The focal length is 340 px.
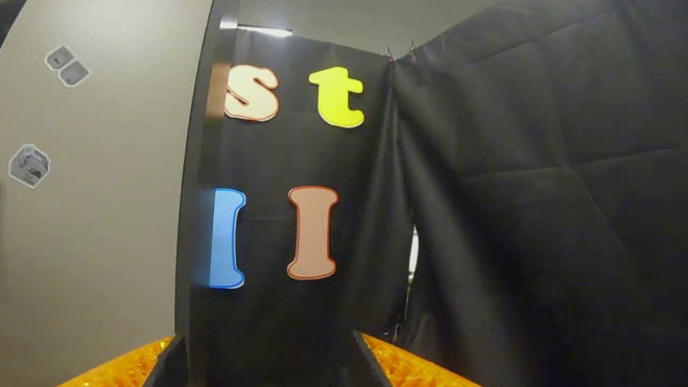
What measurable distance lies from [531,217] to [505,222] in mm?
78

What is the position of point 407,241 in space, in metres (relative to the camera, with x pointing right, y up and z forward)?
(0.210, -0.172, 1.057)

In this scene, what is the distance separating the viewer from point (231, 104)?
921mm

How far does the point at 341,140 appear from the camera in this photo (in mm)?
1066

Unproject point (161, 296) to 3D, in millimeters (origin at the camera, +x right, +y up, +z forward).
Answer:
(-183, -122, 288)

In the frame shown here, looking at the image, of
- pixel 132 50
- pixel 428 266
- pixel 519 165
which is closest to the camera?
pixel 132 50

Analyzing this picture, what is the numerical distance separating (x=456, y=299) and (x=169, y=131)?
855 mm

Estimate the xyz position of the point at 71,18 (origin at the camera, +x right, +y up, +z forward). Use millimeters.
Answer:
(-282, 230, 225)

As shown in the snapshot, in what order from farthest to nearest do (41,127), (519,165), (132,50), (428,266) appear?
(428,266) > (519,165) > (132,50) > (41,127)

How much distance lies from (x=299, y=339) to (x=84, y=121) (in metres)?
0.913

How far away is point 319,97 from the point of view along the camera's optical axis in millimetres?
1060

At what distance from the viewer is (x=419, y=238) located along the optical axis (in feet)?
3.412

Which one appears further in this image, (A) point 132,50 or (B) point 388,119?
(B) point 388,119

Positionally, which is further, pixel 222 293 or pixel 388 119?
pixel 388 119

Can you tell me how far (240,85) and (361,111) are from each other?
0.421 meters

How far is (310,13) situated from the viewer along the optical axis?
1167 millimetres

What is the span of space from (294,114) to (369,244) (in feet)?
1.718

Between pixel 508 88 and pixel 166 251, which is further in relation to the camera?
pixel 508 88

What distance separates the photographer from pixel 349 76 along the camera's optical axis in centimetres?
113.5

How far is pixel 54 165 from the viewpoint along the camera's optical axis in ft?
0.746

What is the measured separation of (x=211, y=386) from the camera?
30.20 inches

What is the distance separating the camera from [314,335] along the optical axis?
0.955 m

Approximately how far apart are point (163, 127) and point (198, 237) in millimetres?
145
